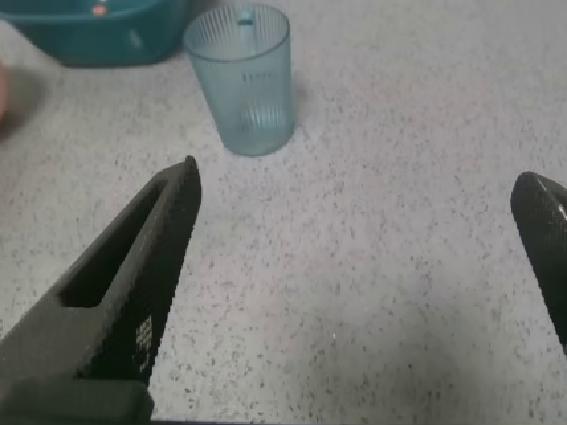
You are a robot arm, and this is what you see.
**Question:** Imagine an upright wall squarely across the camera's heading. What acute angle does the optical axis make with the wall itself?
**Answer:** 37 deg.

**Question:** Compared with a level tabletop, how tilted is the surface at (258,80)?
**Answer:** 88 deg.

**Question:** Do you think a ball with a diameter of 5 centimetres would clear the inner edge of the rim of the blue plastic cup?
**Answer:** Yes.

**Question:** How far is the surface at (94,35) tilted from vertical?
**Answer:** 20 deg.

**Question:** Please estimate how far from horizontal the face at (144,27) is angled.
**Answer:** 69 deg.

